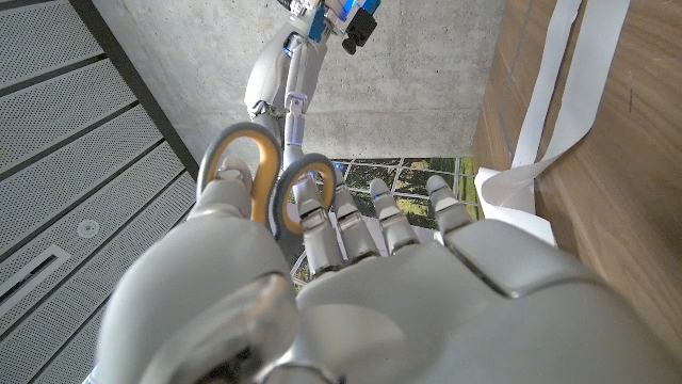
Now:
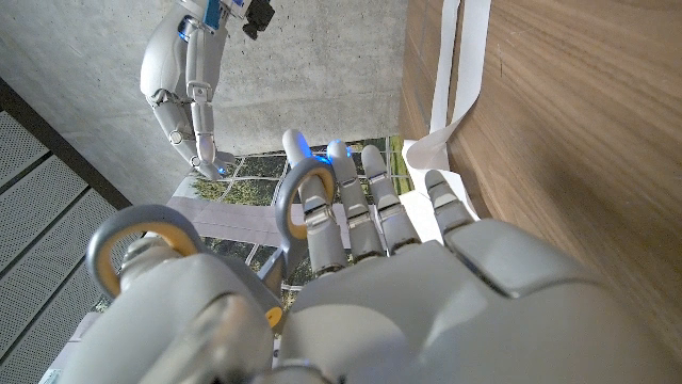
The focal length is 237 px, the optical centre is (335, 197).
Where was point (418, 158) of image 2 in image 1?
[495, 192]
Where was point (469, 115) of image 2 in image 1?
[571, 153]
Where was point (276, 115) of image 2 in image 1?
[343, 124]
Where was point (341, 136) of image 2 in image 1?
[406, 150]
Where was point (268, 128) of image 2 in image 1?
[334, 136]
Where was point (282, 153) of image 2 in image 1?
[344, 161]
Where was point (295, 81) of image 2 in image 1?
[366, 93]
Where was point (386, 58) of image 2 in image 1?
[468, 73]
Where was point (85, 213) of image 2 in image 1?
[179, 191]
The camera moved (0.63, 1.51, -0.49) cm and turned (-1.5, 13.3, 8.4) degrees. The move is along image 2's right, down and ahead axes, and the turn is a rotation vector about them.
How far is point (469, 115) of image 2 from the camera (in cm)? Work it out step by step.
In image 1: (571, 153)
Lens distortion: small, but non-square pixels can throw off triangulation
Depth ≈ 34.8 cm
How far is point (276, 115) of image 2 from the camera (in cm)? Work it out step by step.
In image 1: (343, 124)
Lens distortion: small, but non-square pixels can throw off triangulation
Depth ≈ 97.3 cm
